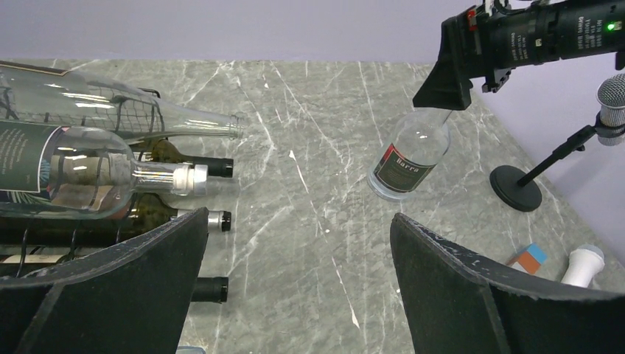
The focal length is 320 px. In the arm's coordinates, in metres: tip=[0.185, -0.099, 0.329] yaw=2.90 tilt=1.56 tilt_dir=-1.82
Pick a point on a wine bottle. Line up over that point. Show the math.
Wine bottle: at (72, 173)
Where the gripper would land: (237, 347)
Error right in the image ≈ -0.177 m
Error up in the image ≈ 0.097 m
Image right, in the arm's axes = (cos(yaw), sin(yaw)) = (cos(2.90), sin(2.90)) = (-0.971, 0.239)
Image up, in the arm's axes = (-sin(yaw), cos(yaw)) = (-0.239, -0.971)
Move = error right × image right + error up × image up = -0.177 × (-0.971, 0.239) + 0.097 × (-0.239, -0.971) = (0.149, -0.136) m
Goal = tip + move = (0.185, -0.099) + (0.149, -0.136) = (0.334, -0.235) m
Length of the move = √(0.149² + (-0.136)²) = 0.202 m
Lined up before moving (within 0.02 m)? 0.202 ≥ 0.02, so no
